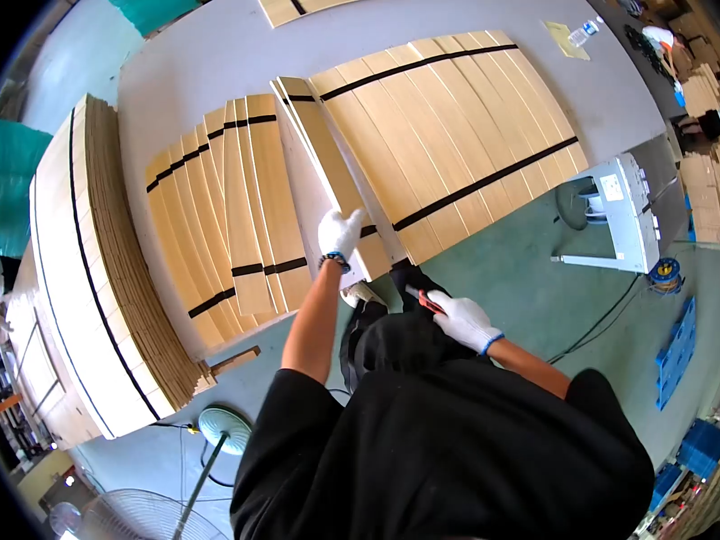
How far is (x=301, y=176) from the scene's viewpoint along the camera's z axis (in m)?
0.619

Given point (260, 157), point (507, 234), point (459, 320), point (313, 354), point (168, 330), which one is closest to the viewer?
point (313, 354)

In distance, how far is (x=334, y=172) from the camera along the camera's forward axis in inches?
33.99

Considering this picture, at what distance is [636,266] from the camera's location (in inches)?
30.95

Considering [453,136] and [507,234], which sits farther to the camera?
[507,234]

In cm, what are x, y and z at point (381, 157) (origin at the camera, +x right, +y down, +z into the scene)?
(4.5, -25.5, 58.7)

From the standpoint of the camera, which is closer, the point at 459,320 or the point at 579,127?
the point at 459,320

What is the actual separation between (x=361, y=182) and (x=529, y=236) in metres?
1.266

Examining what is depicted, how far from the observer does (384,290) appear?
142.3 centimetres

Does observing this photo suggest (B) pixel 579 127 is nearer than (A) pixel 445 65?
No

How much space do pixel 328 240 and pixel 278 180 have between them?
0.645ft

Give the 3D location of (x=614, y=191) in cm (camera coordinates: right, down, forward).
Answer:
(108.6, -35.0, 76.9)

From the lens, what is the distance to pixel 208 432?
1378 mm

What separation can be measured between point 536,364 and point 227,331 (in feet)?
2.138

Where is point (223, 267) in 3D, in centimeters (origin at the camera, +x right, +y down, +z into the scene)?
(-31.1, -0.6, 57.3)

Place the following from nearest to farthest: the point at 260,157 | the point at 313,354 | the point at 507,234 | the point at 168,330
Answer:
1. the point at 313,354
2. the point at 260,157
3. the point at 168,330
4. the point at 507,234

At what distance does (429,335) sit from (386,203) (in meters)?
0.302

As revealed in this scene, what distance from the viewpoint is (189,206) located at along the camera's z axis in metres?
0.569

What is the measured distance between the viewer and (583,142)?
64.4cm

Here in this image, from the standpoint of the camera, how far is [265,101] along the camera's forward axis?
1.870 feet

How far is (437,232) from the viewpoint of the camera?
1.986 ft

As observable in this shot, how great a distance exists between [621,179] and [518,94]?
65.6 cm

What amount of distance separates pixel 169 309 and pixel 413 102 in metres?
0.828
